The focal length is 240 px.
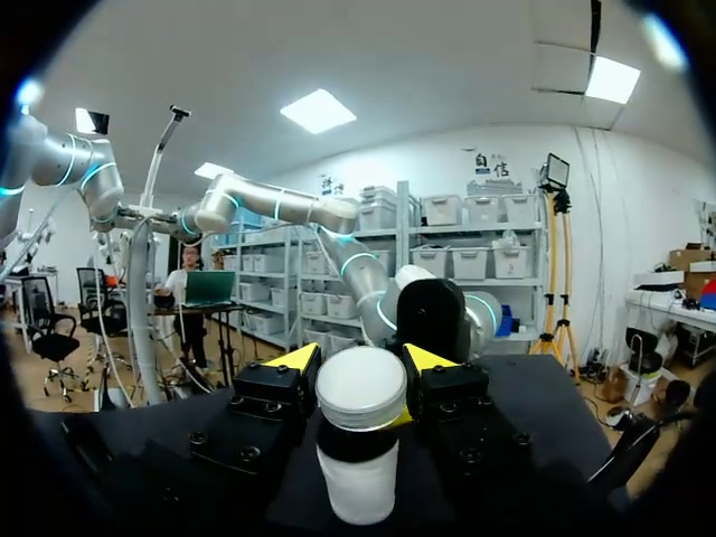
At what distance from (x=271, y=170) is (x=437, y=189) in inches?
105.50

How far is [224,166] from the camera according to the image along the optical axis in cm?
315.9

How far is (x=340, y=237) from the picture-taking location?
658 millimetres

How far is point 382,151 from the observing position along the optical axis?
261.4 cm

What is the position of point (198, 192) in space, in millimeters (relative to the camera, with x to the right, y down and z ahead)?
(-3703, -1602, 4191)

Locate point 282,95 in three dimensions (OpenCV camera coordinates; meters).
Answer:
(-0.791, -1.650, 1.780)

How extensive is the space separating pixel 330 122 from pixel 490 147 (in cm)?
169.3

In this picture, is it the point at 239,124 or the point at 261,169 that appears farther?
the point at 261,169

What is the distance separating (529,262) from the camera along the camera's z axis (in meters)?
1.67

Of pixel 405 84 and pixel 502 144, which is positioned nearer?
pixel 405 84

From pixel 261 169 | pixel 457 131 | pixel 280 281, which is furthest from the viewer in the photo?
pixel 261 169

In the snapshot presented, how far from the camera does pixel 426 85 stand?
1.59 meters

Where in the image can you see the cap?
(360, 387)

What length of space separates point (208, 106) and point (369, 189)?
6.686ft

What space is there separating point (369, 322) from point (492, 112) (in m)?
2.44

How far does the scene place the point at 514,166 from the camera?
1838mm

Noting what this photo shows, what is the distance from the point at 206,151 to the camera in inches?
103.75

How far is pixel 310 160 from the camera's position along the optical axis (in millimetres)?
3169
